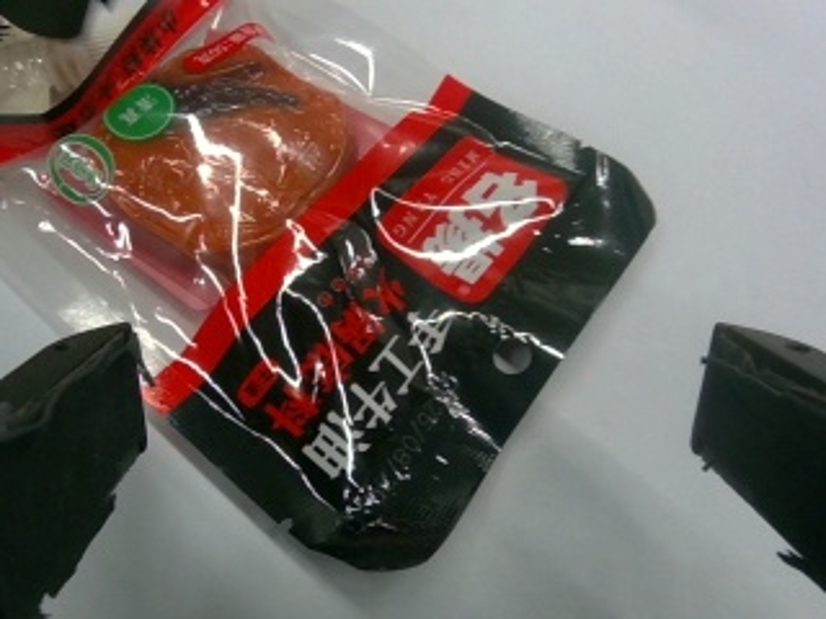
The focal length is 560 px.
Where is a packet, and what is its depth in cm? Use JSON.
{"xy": [354, 241], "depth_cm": 13.3}
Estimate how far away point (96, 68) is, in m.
0.156
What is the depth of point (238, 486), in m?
0.116
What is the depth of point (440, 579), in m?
0.116
